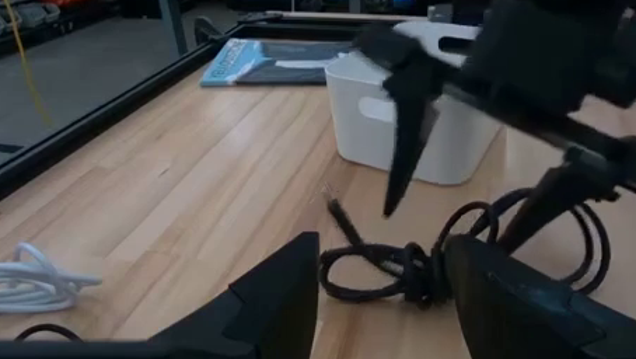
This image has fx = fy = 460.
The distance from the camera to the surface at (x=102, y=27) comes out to 458.7cm.
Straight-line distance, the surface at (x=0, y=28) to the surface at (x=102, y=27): 96.9cm.
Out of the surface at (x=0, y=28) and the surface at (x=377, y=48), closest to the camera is the surface at (x=377, y=48).
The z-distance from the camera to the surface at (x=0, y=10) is 381.2cm.
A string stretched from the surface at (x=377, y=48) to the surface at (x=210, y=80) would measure 39.0cm.
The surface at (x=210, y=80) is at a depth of 59.8cm.
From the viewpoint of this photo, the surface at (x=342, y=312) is 26.8cm away.
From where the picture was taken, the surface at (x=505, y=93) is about 21.4cm away.
